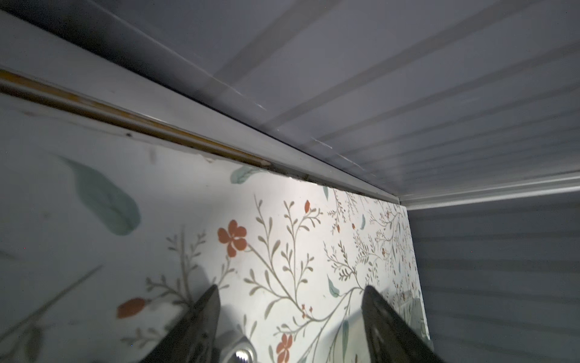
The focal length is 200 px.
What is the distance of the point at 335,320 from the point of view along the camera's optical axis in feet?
0.595

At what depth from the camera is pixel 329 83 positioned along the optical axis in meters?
0.130

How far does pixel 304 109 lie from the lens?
156 millimetres

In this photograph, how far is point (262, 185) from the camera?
5.45 inches

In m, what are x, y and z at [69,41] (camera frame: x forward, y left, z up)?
(0.092, 0.100, 0.059)

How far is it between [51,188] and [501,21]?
19.2 cm

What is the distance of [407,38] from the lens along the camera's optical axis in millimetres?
102

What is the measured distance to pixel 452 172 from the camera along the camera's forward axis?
37.3cm

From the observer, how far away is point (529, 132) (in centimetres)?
21.9

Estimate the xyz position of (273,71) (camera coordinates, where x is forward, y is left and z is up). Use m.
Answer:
(0.118, 0.010, 0.060)

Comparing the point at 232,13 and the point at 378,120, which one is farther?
the point at 378,120

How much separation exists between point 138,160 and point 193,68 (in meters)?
0.058

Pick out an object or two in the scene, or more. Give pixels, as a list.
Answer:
- stray silver hex nut (240, 353)

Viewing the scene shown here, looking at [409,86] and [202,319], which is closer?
[202,319]

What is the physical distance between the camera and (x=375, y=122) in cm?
18.2

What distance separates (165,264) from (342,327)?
0.174 meters

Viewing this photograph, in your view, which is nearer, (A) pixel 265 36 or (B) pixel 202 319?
(B) pixel 202 319

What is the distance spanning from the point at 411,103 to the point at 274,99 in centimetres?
10.6
